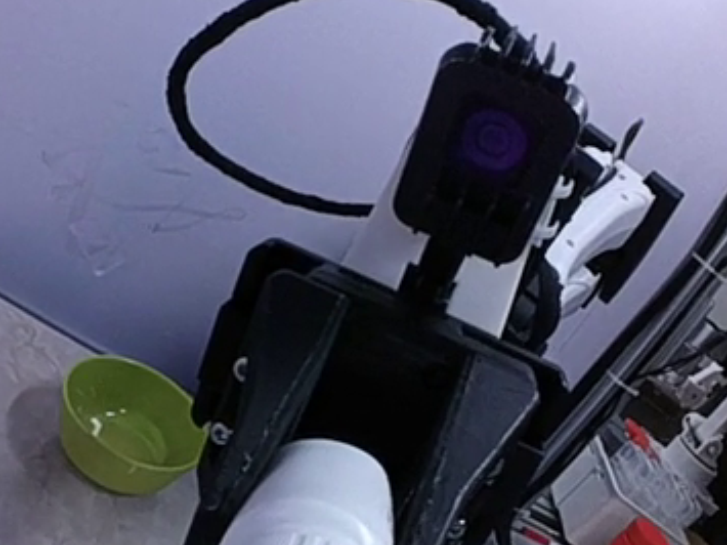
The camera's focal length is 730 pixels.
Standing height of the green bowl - 0.04 m
